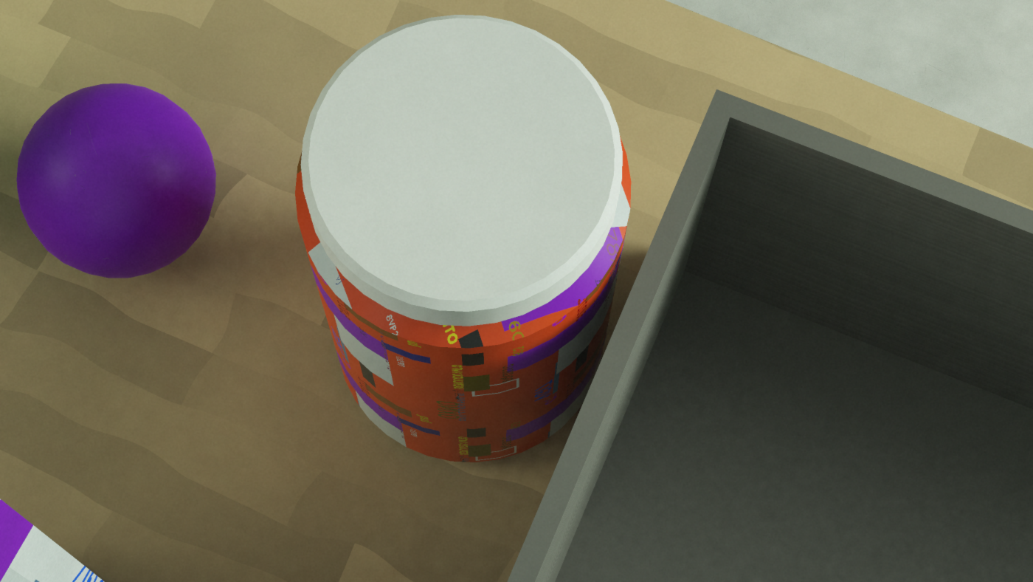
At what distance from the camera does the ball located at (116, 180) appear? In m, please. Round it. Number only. 0.51
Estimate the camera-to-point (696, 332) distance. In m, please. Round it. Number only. 0.55
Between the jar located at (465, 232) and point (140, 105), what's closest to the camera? jar located at (465, 232)
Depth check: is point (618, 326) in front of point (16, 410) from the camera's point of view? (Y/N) Y.
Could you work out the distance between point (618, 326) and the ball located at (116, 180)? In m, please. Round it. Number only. 0.17
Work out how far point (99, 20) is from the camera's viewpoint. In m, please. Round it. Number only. 0.59
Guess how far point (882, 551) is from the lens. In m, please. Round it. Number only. 0.53
